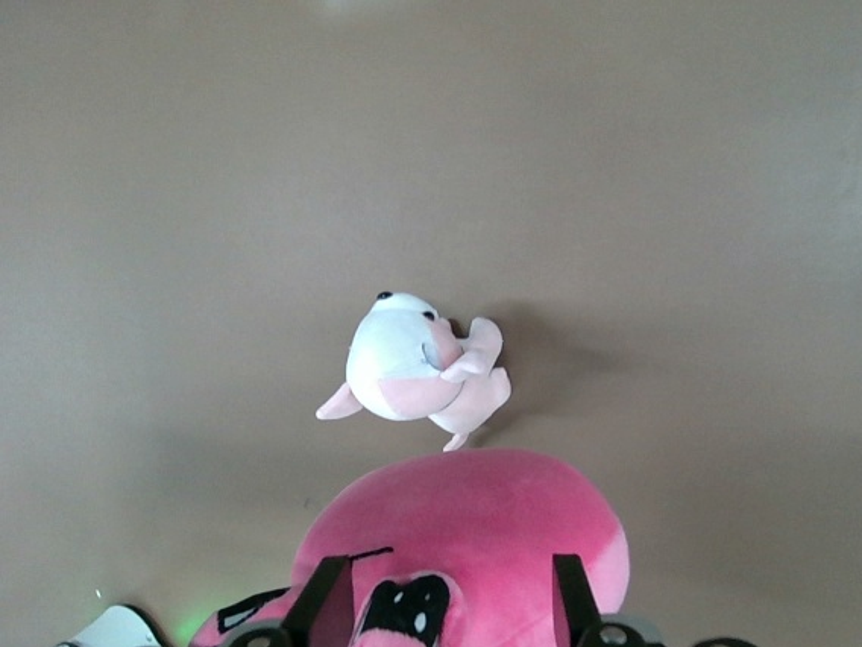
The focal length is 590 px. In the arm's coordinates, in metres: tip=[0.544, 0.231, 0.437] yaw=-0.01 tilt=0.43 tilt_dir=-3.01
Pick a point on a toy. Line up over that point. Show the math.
Toy: at (486, 570)
Spot straight below the gripper: (531, 495)
Gap right in the picture ≈ -0.006 m
Gap up in the picture ≈ -0.017 m
Picture right, in the arm's axes = (cos(yaw), sin(yaw)) = (cos(-0.01), sin(-0.01)) = (1.000, -0.010)
Picture up, in the arm's axes = (-sin(yaw), cos(yaw)) = (0.010, 1.000)
Move = gap right × picture right + gap up × picture up = -0.006 × (1.000, -0.010) + (-0.017) × (0.010, 1.000) = (-0.006, -0.017) m
Goal = tip + move = (0.544, 0.231) + (-0.006, -0.017) = (0.538, 0.214) m
Distance to move = √((-0.006)² + (-0.017)²) = 0.018 m
Lined up before moving (within 0.02 m)? 0.018 < 0.02, so yes
